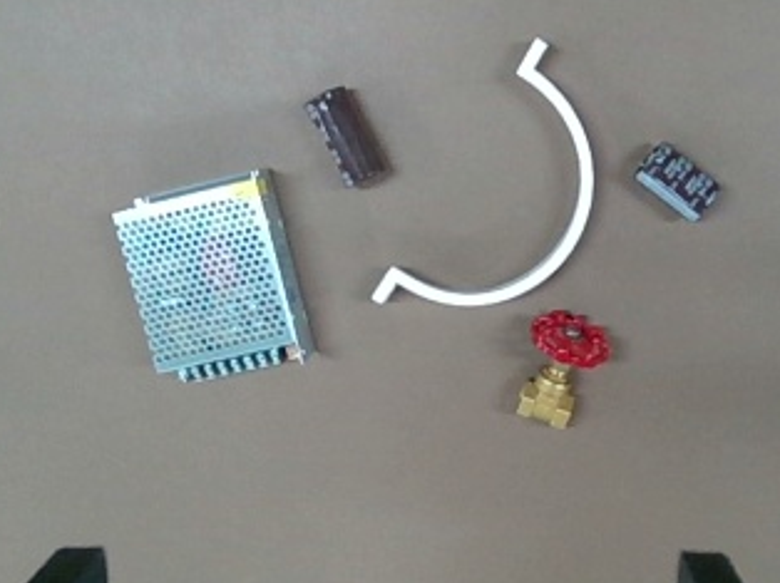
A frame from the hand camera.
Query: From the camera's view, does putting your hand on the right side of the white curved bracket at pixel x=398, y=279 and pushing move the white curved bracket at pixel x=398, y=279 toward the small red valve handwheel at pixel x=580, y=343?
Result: No.
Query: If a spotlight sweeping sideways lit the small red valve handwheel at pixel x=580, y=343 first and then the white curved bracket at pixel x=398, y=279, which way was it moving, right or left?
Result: Left.
